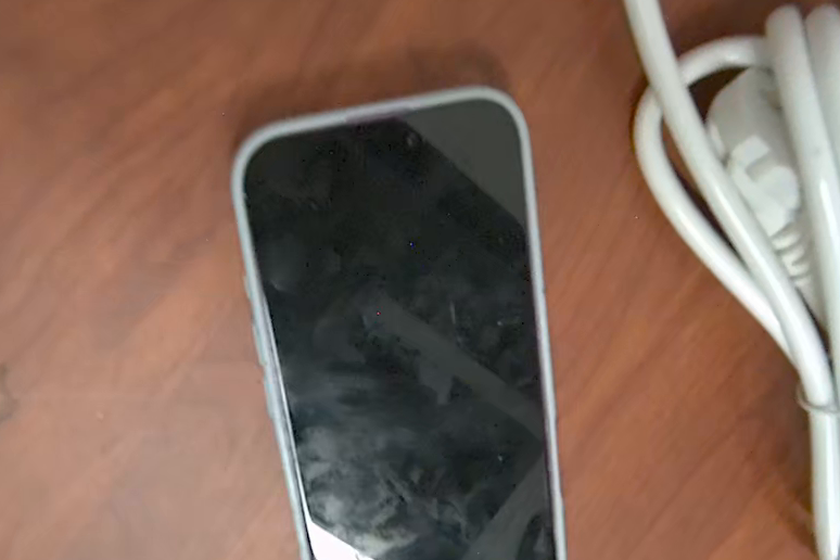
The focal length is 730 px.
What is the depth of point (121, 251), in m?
0.182
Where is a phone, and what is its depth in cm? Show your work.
Location: (385, 199)
Edge pixels: (269, 407), (548, 364)
Size in pixels = sqrt((548 - 269)^2 + (407 - 364)^2) = 282 px
Physical size ≈ 7.6 cm
Distance = focal length * physical size / size in pixels = 730 * 7.6 / 282 = 19.7 cm
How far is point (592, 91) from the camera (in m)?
0.196
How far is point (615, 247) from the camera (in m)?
0.207
